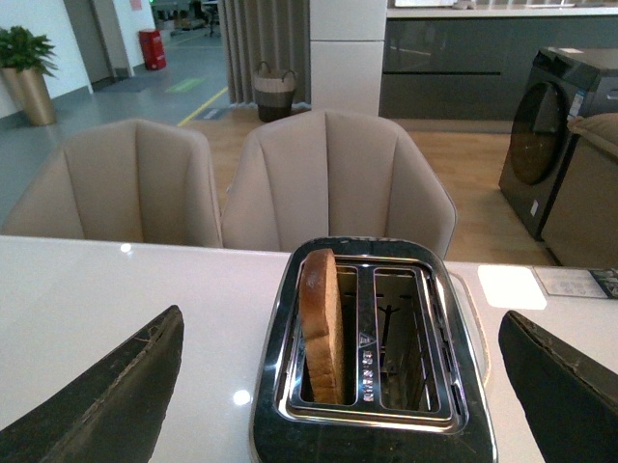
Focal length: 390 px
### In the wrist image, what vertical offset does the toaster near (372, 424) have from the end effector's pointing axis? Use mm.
down by 143 millimetres

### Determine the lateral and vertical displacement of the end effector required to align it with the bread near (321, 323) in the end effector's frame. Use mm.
left by 0 millimetres / down by 107 millimetres

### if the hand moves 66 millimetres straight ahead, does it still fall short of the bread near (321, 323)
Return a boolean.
true

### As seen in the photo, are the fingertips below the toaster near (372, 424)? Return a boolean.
false

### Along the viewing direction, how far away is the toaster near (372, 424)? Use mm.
roughly 229 millimetres

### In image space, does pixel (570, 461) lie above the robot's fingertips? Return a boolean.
false

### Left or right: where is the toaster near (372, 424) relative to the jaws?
right

